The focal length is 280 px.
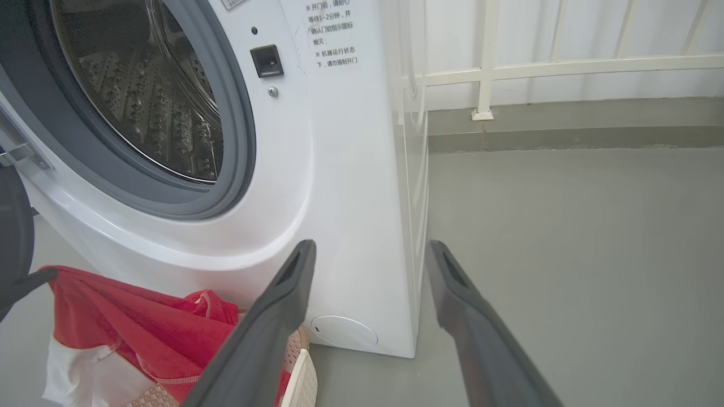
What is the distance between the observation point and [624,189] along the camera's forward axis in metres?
0.628

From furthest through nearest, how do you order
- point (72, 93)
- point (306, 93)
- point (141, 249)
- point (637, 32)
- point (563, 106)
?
point (563, 106) → point (637, 32) → point (141, 249) → point (72, 93) → point (306, 93)

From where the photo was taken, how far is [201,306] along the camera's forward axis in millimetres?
336

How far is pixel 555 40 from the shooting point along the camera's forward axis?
0.746 metres

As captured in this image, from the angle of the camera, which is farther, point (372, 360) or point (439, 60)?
point (439, 60)

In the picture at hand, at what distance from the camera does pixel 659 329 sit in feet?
1.235

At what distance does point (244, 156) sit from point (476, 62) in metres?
0.816

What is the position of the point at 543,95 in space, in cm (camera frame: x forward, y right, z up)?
(90.0, 60.1, 35.2)

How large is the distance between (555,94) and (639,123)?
248 millimetres

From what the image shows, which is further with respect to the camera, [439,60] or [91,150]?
[439,60]

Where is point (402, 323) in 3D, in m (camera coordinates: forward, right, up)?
(0.336, 0.050, -0.148)

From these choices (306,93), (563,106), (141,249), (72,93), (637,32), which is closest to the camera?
(306,93)

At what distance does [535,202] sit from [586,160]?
251 millimetres

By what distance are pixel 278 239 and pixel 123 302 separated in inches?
6.43

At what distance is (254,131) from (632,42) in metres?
1.037

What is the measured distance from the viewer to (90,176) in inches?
13.37

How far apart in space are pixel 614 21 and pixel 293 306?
3.519 ft

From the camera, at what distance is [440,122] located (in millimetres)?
913

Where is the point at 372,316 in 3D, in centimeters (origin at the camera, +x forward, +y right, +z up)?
(34.5, 1.4, -14.4)

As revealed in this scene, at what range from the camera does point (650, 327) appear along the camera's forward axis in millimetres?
383

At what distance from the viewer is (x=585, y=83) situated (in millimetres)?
853

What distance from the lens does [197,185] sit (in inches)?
15.56
